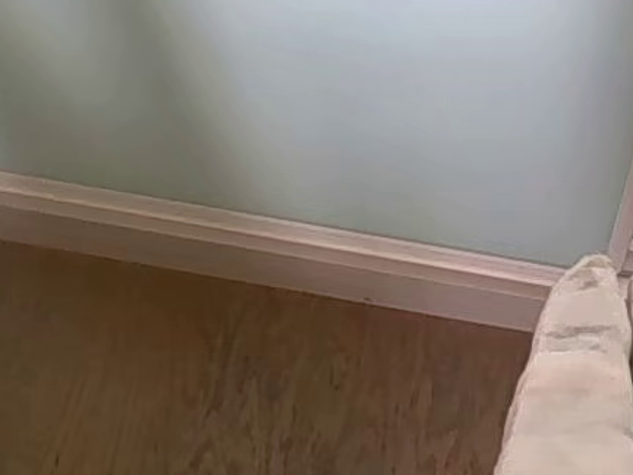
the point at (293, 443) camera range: 80.4 centimeters.
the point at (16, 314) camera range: 89.9 centimeters.
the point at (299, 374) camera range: 83.8 centimeters.
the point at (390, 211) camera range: 76.6 centimeters.
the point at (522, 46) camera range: 57.2 centimeters.
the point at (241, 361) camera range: 85.1 centimeters.
